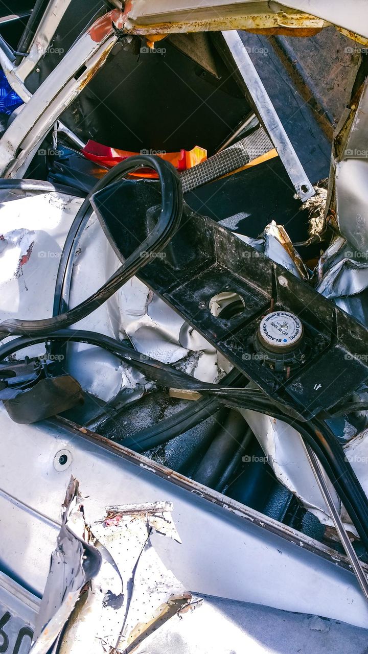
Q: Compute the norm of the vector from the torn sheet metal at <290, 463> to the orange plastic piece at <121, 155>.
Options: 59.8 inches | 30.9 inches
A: 30.9 inches
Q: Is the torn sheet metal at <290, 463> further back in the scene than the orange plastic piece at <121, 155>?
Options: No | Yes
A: No
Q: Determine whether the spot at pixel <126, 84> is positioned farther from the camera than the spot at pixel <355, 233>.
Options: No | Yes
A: Yes
